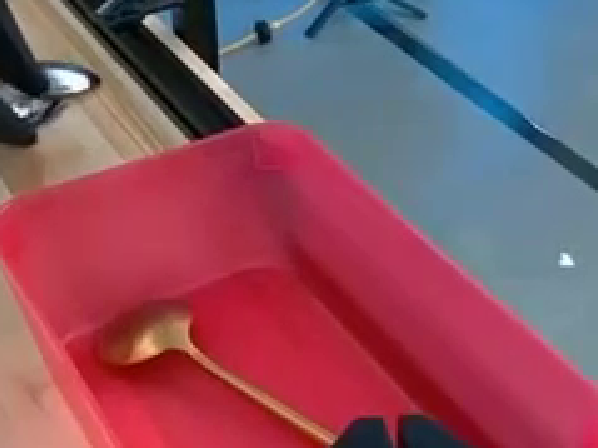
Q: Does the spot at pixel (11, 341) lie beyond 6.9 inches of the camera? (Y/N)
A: Y
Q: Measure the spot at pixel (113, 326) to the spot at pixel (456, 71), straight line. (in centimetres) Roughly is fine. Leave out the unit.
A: 214
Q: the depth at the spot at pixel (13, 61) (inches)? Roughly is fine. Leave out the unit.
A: 16
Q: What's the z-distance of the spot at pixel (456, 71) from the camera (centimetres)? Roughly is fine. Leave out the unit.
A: 234
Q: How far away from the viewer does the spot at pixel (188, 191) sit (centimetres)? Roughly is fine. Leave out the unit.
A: 32
